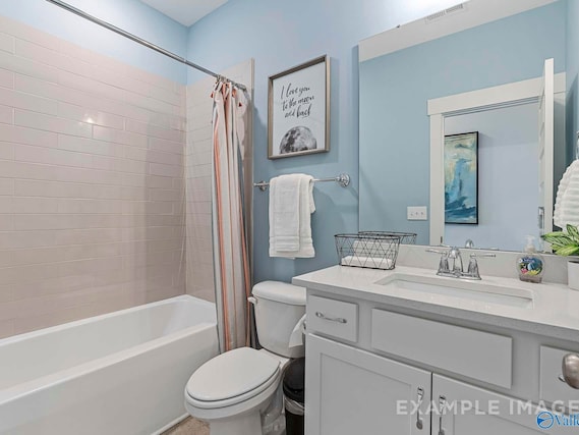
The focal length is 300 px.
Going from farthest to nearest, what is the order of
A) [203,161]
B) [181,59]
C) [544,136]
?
1. [203,161]
2. [181,59]
3. [544,136]

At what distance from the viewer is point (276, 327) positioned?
163 cm

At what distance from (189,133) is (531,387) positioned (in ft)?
8.17

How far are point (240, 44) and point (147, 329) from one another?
215 centimetres

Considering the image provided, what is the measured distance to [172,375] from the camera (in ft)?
5.24

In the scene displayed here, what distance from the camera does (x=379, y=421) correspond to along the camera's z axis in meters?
0.96

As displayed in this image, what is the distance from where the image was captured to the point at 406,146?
57.9 inches

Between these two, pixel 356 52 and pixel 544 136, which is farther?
pixel 356 52

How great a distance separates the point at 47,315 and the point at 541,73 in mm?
2703

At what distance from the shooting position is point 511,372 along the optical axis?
760mm

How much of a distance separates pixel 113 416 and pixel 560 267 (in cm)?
192

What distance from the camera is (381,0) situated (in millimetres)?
1546

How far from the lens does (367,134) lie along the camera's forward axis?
157cm

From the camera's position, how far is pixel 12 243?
1637 millimetres

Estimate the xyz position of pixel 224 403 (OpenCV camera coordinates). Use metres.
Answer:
(-0.26, 0.74, 1.19)

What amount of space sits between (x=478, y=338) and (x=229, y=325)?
4.54ft

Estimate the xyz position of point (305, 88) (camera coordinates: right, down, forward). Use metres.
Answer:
(0.09, -0.76, 1.80)

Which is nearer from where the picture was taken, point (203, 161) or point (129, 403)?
point (129, 403)

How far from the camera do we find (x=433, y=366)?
868 millimetres

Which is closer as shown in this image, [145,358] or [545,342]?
[545,342]

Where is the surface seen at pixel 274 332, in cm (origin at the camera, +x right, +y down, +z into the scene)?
(-9, 62, 163)

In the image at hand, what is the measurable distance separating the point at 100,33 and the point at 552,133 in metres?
2.55

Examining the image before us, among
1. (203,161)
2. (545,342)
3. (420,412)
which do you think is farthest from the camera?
(203,161)
